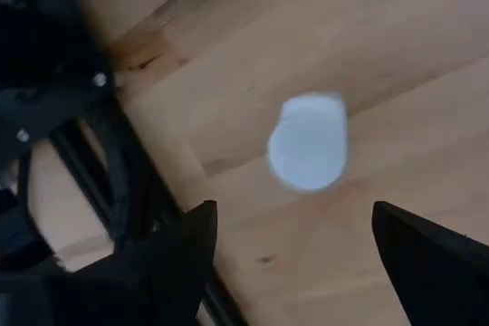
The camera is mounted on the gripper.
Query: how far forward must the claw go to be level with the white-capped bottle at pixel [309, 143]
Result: 48 mm.
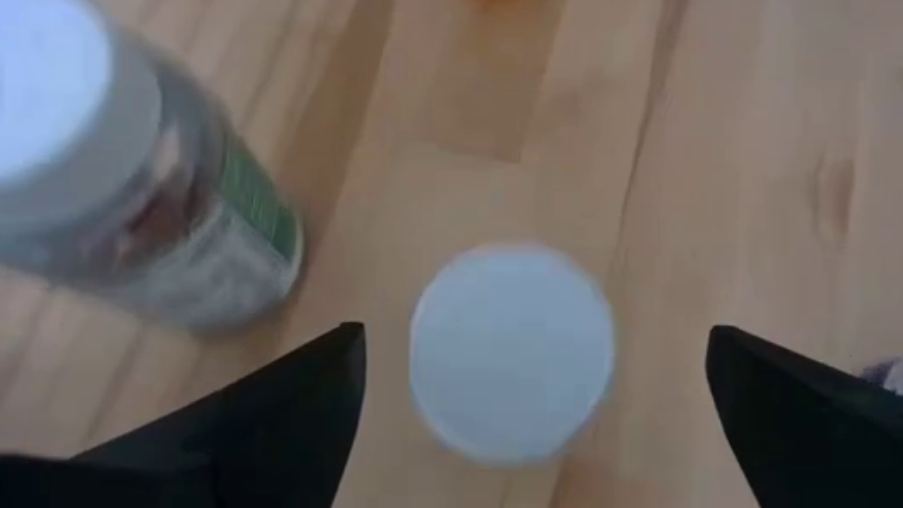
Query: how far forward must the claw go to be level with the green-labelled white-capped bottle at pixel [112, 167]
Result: 15 mm.
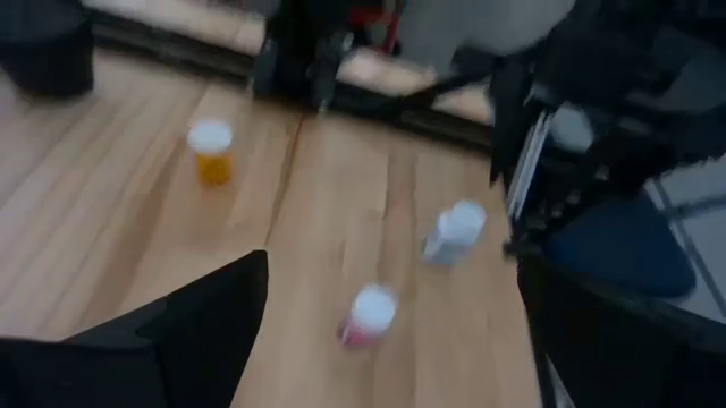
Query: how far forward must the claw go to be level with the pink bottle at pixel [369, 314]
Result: 176 mm.
